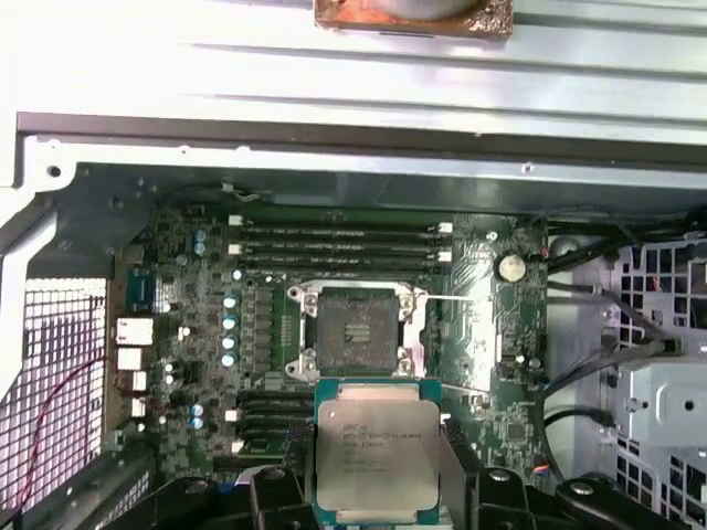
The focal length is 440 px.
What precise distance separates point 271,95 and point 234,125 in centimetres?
1.9

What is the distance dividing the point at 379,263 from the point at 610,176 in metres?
0.170

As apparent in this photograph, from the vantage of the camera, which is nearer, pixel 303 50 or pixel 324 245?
pixel 303 50

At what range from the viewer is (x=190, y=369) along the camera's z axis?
0.314 meters

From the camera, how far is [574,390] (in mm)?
346

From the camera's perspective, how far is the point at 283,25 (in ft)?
0.568

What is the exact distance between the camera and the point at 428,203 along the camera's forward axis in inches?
11.85

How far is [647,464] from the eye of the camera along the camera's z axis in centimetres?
30.7

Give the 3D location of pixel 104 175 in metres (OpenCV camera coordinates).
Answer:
(-0.110, -0.042, 0.193)

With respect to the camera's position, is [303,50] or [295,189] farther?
[295,189]

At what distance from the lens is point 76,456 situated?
0.811ft

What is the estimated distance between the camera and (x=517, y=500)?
0.098 meters

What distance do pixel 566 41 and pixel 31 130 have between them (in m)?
0.216

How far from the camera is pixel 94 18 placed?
169mm

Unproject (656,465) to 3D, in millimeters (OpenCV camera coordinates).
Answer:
(211, 135, 299)

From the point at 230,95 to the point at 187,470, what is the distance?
26.8 centimetres

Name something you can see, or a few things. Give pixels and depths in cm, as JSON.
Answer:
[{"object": "green board", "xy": [199, 320], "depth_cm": 31.7}, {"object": "cpu", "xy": [377, 462], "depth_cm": 15.2}]

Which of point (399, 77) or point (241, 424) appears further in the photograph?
point (241, 424)
